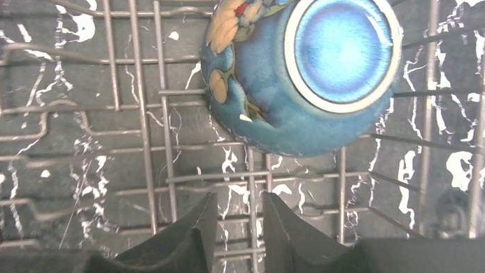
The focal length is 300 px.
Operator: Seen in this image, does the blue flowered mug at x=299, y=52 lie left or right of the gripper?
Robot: Right
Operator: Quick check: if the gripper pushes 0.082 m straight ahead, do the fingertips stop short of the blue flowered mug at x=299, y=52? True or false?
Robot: False
